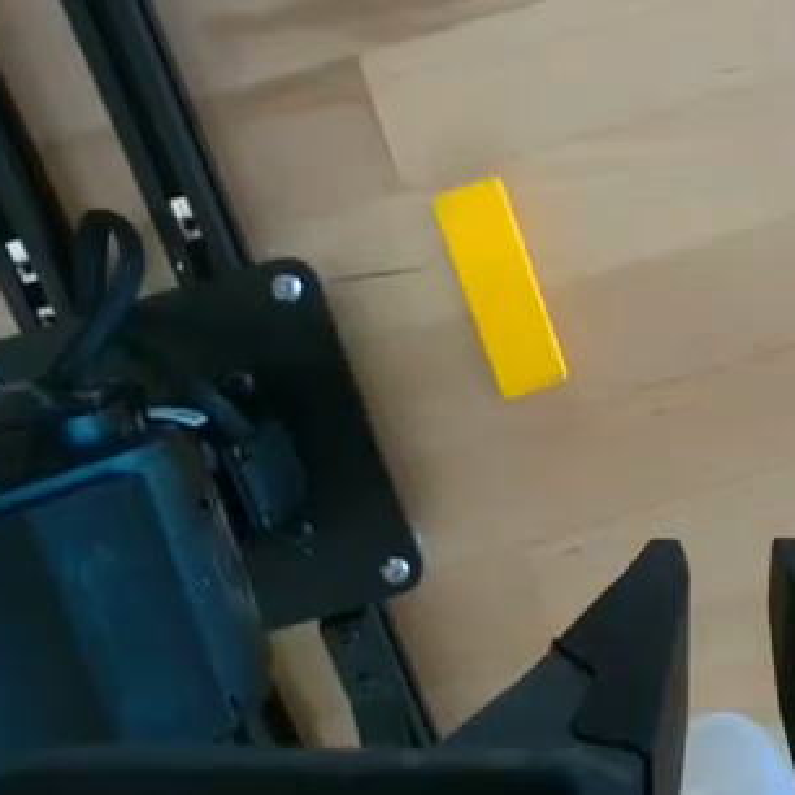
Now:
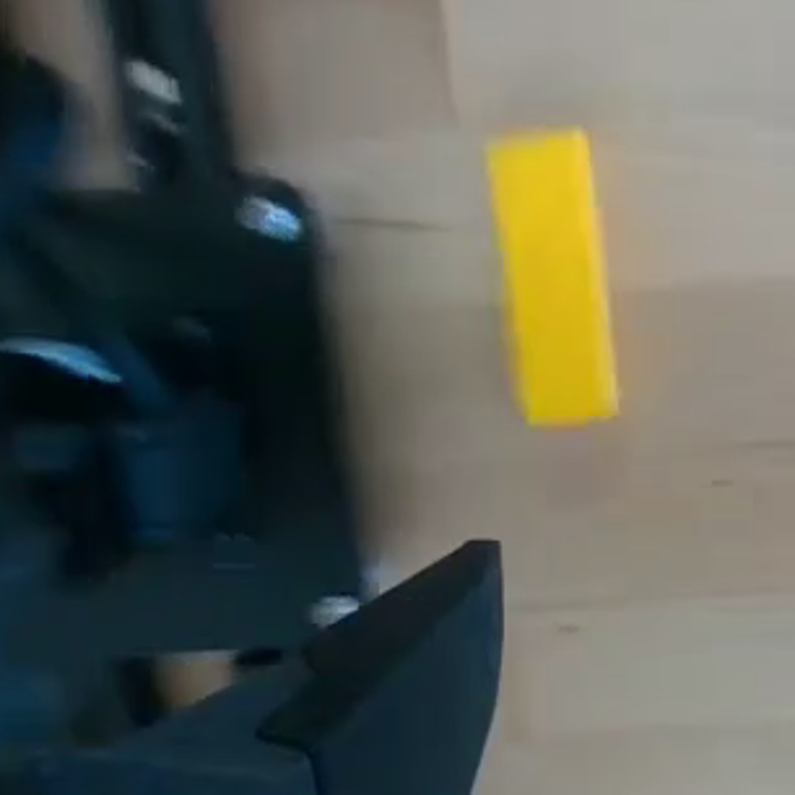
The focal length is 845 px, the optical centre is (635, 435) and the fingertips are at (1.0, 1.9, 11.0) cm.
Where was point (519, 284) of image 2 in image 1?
[475, 299]
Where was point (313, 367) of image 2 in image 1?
[343, 388]
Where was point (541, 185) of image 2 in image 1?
[478, 223]
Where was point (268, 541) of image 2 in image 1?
[338, 524]
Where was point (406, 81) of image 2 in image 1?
[360, 167]
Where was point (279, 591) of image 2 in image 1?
[355, 560]
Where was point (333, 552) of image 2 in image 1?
[389, 524]
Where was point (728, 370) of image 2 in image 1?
[644, 327]
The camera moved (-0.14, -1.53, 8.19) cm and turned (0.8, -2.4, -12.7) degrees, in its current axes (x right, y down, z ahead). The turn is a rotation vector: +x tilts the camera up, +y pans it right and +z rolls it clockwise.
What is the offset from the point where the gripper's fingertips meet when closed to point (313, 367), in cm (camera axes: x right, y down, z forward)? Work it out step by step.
Match in image 1: (343, 388)
Lens distortion: small
Corrected for the turn = (343, 388) rotated by (-0.8, 2.4, 12.7) degrees = (398, 342)
Parallax in x = 398 - 313 = 85 px
Pixels from centre = 398 - 635 = -237 px
Depth = (focal length · move right - pixels from centre · move ahead) / parallax = (845 · (-0.14) - (-237) · 8.19) / 85 = (-118.3 - (-1941.03)) / 85 = 1822.73 / 85 = 21.4 cm
Right of the camera = (x - centre x) · depth / focal length = (313 - 635) · 21.4 / 845 = -8.2 cm
Down from the camera = (y - centre y) · depth / focal length = (367 - 435) · 21.4 / 845 = -1.7 cm
From the fingertips = (right, down, depth) - fingertips = (-8.2, -1.7, 21.4) - (1.0, 1.9, 11.0) = (-9.2, -3.6, 10.4) cm
Between the fingers? no
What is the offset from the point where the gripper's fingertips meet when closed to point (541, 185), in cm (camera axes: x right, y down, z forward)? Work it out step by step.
Match in image 1: (478, 223)
Lens distortion: small
Corrected for the turn = (478, 223) rotated by (-0.8, 2.4, 12.7) degrees = (563, 211)
Parallax in y = 211 - 185 = 26 px
Pixels from centre = 211 - 435 = -224 px
Depth = (focal length · move down - pixels from centre · move ahead) / parallax = (845 · (-1.53) - (-224) · 8.19) / 26 = (-1292.85 - (-1834.56)) / 26 = 541.71 / 26 = 20.8 cm
Right of the camera = (x - centre x) · depth / focal length = (541 - 635) · 20.8 / 845 = -2.3 cm
Down from the camera = (y - centre y) · depth / focal length = (185 - 435) · 20.8 / 845 = -6.2 cm
From the fingertips = (right, down, depth) - fingertips = (-2.3, -6.2, 20.8) - (1.0, 1.9, 11.0) = (-3.3, -8.1, 9.8) cm
Between the fingers? no
